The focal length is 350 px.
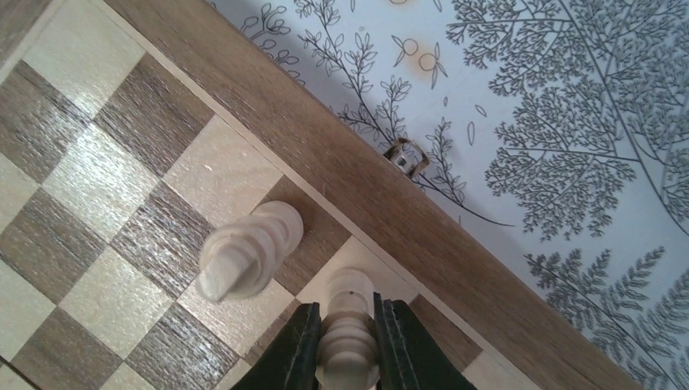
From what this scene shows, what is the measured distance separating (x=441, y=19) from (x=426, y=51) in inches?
0.54

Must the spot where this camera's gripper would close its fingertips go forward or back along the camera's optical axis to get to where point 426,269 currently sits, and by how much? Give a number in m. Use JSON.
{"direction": "forward", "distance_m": 0.023}

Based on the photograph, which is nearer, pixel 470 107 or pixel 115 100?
pixel 115 100

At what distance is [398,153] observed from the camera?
0.13 meters

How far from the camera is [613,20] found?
0.13 metres

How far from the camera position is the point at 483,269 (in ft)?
0.39

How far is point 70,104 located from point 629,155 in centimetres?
20.8

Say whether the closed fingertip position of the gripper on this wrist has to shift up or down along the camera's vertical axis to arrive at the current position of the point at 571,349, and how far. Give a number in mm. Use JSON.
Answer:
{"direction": "down", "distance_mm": 19}

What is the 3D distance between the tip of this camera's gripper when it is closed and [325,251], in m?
0.03

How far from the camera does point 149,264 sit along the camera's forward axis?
4.76 inches

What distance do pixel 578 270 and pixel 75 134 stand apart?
0.20m

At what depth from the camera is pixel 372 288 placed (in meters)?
0.12

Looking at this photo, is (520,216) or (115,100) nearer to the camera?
(115,100)

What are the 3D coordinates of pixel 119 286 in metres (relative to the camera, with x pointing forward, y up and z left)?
(0.122, -0.031, 0.080)

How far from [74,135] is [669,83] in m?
0.22

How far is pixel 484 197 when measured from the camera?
0.14 metres

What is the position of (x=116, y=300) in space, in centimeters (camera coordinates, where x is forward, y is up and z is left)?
(12.2, -3.6, 8.1)

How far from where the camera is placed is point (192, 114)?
11.6 centimetres

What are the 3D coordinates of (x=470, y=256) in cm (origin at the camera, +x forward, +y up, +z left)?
(11.8, -2.0, -4.2)

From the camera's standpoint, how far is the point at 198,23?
0.11 m

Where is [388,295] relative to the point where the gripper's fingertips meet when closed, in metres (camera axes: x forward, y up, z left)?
(0.024, 0.001, -0.013)

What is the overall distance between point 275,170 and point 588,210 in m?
0.12

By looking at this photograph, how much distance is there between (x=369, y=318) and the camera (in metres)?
0.09

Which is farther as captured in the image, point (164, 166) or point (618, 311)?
point (618, 311)
